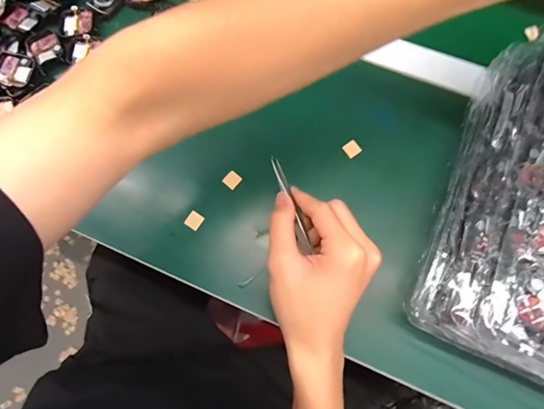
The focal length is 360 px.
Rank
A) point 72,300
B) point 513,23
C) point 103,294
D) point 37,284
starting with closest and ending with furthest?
point 37,284 → point 513,23 → point 103,294 → point 72,300

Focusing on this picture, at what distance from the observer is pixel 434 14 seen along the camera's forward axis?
209 millimetres

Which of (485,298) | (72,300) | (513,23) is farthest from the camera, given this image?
(72,300)

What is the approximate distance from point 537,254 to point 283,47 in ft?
0.71

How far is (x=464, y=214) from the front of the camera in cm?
31.1

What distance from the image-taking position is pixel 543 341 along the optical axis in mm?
230

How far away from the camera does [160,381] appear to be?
1.570ft

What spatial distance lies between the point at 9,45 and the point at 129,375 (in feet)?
1.39

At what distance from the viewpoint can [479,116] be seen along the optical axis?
0.34 metres

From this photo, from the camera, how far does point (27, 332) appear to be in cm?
23.5

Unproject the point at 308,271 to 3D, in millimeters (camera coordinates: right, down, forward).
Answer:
(28, 52, 280)

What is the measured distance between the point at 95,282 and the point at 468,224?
0.51 metres

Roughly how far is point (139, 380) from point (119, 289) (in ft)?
0.45

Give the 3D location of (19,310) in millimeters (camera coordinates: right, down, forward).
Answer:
(-147, 62, 209)

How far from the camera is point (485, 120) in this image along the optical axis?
0.34m

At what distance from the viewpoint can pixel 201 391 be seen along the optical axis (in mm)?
483

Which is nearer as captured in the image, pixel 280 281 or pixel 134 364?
pixel 280 281

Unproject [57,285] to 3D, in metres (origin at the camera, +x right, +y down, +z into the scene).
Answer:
(-0.652, 0.246, 1.092)

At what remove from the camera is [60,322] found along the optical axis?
3.517ft

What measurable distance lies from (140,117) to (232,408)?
42.2 centimetres

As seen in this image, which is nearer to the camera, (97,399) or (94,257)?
(97,399)

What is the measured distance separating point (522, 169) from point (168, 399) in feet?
1.57

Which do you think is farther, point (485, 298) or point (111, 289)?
point (111, 289)
